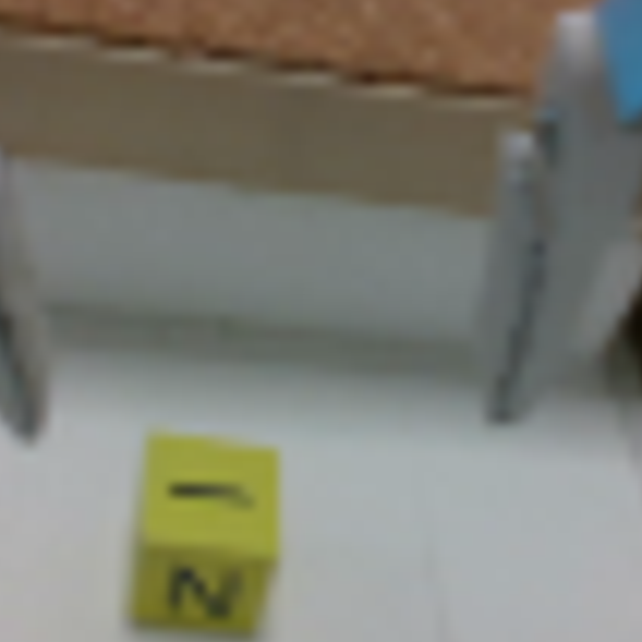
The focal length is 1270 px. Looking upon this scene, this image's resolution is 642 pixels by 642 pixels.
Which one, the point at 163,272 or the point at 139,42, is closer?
the point at 139,42

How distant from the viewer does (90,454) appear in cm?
35.6

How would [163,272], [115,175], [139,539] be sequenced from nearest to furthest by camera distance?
[139,539] → [115,175] → [163,272]

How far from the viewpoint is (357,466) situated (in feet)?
1.223

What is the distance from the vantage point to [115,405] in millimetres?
370

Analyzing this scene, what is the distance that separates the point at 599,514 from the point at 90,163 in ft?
0.590

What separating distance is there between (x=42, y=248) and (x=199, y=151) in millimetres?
70

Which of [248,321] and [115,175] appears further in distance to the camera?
[248,321]

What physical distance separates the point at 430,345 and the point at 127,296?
3.90 inches

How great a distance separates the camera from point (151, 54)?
30.8 centimetres

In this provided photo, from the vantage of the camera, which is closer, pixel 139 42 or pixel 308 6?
pixel 139 42

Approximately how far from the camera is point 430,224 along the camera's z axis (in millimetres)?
381

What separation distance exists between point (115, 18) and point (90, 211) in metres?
0.072

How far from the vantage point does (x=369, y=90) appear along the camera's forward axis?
1.052 ft

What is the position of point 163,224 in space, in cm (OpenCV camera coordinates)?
(-4.6, -2.8, 37.1)

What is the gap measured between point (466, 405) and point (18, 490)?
141 millimetres

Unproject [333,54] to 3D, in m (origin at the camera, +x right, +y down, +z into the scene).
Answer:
(0.003, -0.066, 0.319)

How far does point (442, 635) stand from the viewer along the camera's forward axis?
338 mm

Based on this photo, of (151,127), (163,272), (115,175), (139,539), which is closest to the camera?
(139,539)

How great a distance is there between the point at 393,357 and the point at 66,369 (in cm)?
10.3

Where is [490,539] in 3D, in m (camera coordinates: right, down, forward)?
(0.048, 0.063, 0.364)

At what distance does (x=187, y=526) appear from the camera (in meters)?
0.305

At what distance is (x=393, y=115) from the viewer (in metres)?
0.327
